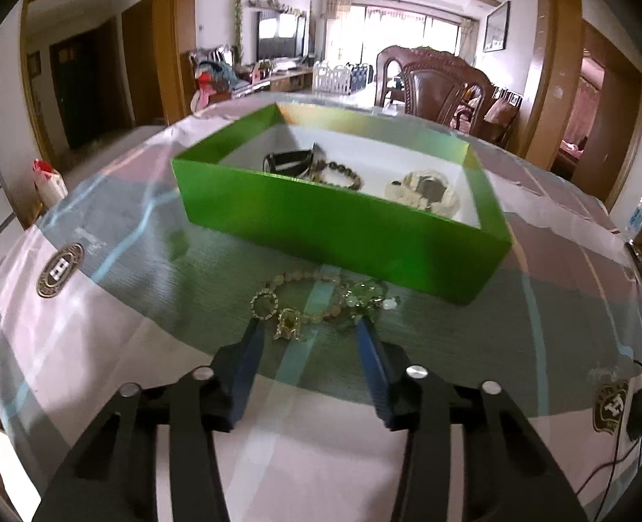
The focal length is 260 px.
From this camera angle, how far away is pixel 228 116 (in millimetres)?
487

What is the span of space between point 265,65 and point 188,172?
3.967 meters

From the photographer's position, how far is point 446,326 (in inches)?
7.14

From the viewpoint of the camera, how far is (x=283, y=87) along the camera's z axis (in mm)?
3504

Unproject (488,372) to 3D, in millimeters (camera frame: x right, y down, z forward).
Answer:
(128, 84, 154)

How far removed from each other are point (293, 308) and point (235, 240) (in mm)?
89

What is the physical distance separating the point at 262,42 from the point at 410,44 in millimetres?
3067

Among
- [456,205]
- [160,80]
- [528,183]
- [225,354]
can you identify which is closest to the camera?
[225,354]

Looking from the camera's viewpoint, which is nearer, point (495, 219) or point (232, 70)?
point (495, 219)

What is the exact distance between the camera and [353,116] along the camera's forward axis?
304 mm

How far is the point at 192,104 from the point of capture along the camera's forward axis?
243.1 cm

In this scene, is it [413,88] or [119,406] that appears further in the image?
[413,88]

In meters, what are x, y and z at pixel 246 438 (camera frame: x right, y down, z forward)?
(-0.042, 0.103, 0.121)

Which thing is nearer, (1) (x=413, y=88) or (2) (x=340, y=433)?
(2) (x=340, y=433)

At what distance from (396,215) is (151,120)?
13.637ft

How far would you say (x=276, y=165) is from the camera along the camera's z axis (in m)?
0.286

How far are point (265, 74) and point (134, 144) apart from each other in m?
2.066

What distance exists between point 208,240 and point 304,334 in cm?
12.8

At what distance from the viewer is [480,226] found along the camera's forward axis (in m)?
0.203

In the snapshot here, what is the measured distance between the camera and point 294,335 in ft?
0.553

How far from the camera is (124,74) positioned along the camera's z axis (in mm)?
2207

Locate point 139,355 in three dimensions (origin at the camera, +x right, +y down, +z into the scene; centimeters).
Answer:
(-12.9, 6.8, 14.5)

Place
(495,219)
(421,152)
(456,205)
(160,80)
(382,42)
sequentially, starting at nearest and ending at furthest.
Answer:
(495,219), (456,205), (421,152), (160,80), (382,42)
